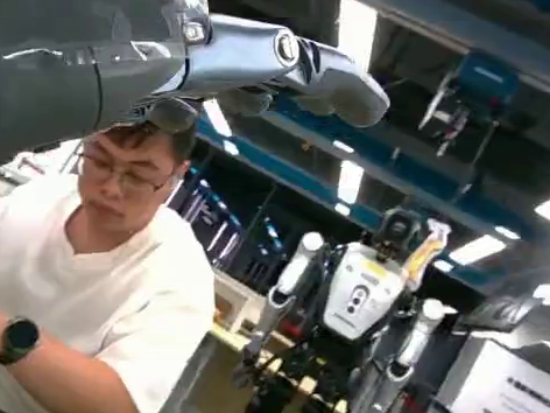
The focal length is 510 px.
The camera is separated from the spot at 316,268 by 226.6 cm.
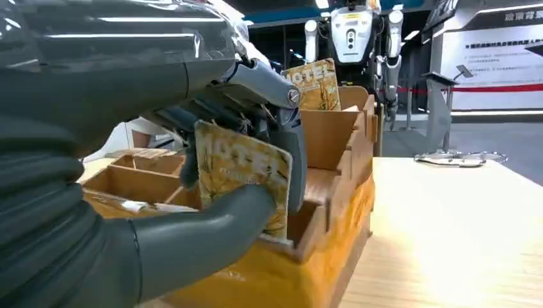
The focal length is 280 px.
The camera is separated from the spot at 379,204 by 33.1 cm.
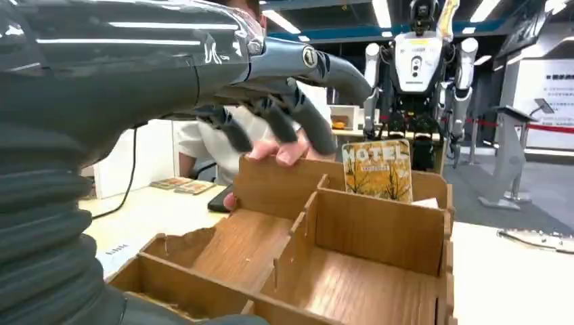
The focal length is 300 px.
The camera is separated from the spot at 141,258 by 20.7 cm.
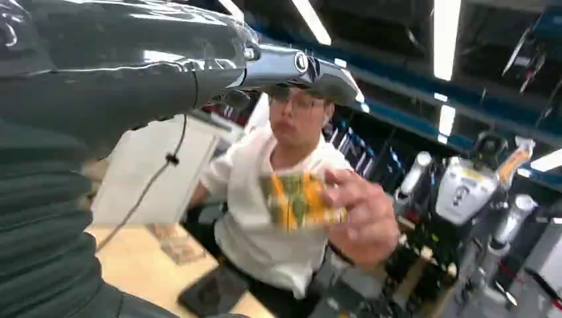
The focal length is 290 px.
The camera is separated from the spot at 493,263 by 165.0 cm.
